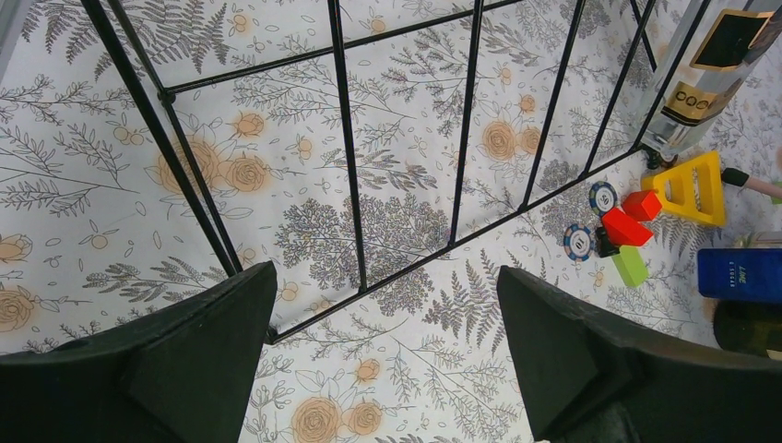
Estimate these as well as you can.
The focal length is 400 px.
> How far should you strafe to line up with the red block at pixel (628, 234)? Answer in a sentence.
The arm's lateral step to align the jaws with the red block at pixel (628, 234) is 25.2 centimeters right.
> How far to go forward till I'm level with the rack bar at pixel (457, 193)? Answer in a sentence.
Depth-wise, along the approach, the rack bar at pixel (457, 193) lies in front of the fingers by 16.6 centimeters.
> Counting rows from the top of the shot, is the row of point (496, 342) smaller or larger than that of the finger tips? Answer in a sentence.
The row number is larger for point (496, 342).
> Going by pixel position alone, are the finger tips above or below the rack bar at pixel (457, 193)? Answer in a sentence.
The finger tips appear below the rack bar at pixel (457, 193) in the photo.
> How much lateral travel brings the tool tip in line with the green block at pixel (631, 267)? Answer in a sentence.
The left-right offset of the green block at pixel (631, 267) with respect to the end effector is 26.4 centimeters right.
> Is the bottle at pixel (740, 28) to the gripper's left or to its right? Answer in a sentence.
For alignment with the bottle at pixel (740, 28), the direction of travel is right.
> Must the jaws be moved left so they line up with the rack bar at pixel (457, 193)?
no
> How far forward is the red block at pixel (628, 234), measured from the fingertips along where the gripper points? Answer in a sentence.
The red block at pixel (628, 234) lies ahead of the gripper tips, along the gripper axis, by 18.0 centimeters.
